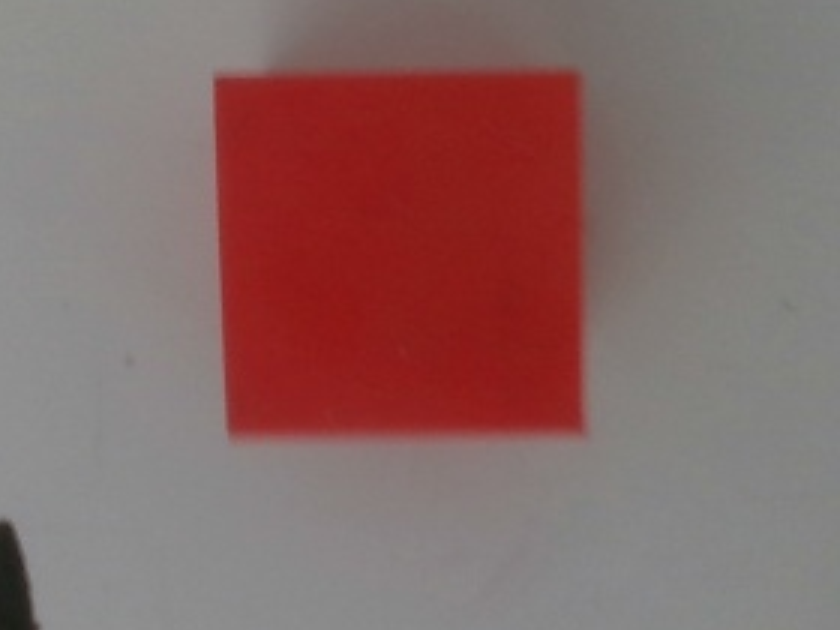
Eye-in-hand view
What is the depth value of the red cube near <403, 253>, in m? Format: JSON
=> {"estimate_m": 0.177}
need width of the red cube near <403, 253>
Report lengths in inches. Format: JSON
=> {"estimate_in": 1.9}
